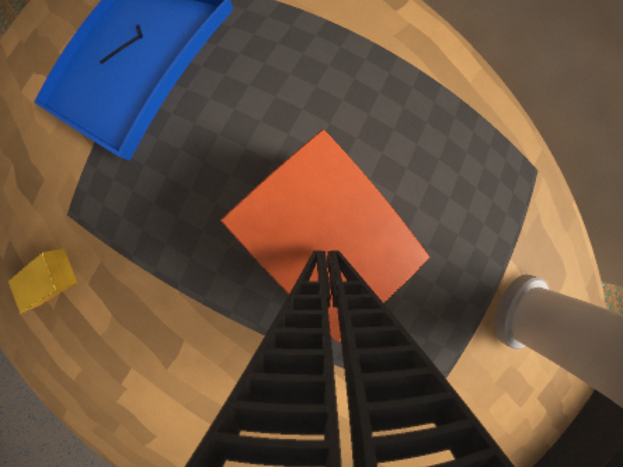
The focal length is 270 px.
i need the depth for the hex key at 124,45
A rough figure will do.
It's 19 cm away.
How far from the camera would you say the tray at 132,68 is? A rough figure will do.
19 cm, roughly.
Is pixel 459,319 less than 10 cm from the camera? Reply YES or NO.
NO
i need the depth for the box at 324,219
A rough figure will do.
14 cm or so.
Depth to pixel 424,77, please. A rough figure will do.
It's roughly 23 cm from the lens.
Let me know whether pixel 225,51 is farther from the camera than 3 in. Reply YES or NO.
YES
